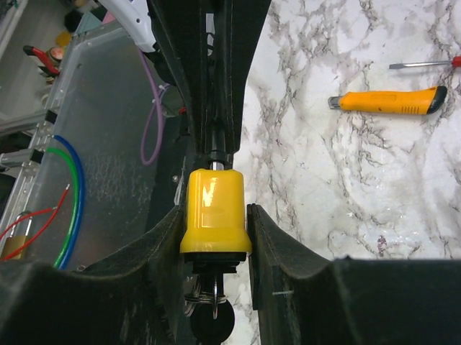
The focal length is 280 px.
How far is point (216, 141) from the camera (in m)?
0.13
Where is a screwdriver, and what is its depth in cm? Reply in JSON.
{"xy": [396, 66], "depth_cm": 39.4}
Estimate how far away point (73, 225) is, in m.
0.56
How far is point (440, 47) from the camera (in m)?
0.39
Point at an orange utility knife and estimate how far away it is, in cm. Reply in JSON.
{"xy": [423, 102], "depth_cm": 35.1}
